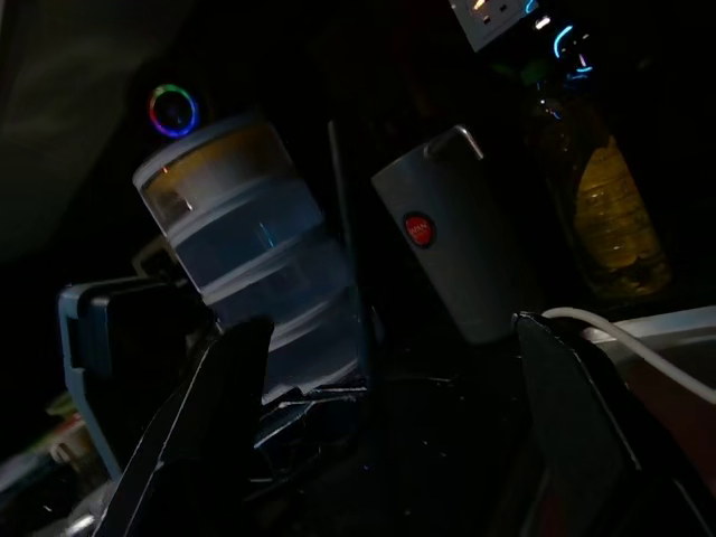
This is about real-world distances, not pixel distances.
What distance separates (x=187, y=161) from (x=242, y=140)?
82mm

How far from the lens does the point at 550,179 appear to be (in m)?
0.474

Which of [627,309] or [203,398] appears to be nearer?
[203,398]

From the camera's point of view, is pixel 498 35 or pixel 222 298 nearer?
pixel 498 35

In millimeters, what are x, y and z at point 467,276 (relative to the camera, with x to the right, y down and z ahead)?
(121, 18, 499)

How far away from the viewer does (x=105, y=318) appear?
187mm

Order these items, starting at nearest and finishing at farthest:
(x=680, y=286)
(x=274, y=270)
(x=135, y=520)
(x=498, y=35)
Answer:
(x=135, y=520), (x=680, y=286), (x=498, y=35), (x=274, y=270)

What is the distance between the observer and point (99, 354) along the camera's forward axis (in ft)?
0.625

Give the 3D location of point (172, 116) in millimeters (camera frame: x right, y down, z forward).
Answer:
(-279, -216, 669)

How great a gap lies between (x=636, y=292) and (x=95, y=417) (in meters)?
0.475

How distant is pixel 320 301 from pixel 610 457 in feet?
1.958

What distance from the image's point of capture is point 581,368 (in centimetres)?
8.0

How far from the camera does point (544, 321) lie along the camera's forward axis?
0.331ft

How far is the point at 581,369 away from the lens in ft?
0.262

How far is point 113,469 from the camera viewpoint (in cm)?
19.0

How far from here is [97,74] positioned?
0.673 m

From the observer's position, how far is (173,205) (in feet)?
2.106

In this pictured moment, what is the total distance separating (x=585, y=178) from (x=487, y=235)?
112 millimetres

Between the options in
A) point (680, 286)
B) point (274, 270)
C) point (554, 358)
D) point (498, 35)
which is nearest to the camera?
point (554, 358)

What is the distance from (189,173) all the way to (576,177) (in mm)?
495

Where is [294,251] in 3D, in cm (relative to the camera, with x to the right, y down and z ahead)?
(-9.2, -1.4, 64.3)

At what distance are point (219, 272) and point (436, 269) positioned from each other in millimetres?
317
